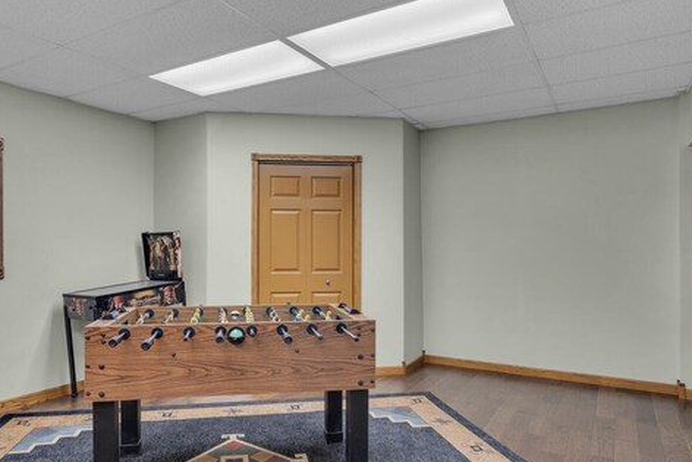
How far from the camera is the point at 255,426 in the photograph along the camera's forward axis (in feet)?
10.8

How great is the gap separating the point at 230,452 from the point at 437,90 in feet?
9.94

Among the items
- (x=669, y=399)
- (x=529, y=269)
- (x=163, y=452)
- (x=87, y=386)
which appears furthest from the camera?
(x=529, y=269)

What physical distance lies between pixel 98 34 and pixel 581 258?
13.9 feet

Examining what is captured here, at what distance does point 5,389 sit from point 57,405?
1.29 ft

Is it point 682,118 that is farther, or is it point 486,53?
point 682,118

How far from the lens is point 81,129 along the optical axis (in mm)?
4206

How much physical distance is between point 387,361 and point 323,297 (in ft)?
2.90

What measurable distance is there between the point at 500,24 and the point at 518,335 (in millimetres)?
3025

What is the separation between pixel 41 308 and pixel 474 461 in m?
3.42

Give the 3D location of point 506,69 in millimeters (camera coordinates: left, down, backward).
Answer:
(-1110, -1117, -3608)

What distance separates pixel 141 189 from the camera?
4732 mm

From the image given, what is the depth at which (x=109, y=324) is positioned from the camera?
7.59ft

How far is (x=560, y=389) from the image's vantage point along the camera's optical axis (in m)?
4.39

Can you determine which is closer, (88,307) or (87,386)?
(87,386)

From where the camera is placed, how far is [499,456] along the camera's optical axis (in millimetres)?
2866

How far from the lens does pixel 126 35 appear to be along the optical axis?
291cm

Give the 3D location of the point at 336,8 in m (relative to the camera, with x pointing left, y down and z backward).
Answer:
(0.06, -1.17, -2.68)

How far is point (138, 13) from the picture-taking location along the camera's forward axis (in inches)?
105

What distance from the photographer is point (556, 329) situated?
15.5 feet

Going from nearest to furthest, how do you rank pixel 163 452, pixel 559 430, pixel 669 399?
1. pixel 163 452
2. pixel 559 430
3. pixel 669 399

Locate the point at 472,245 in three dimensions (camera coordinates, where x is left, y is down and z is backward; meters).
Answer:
(-1.28, 0.16, -5.13)
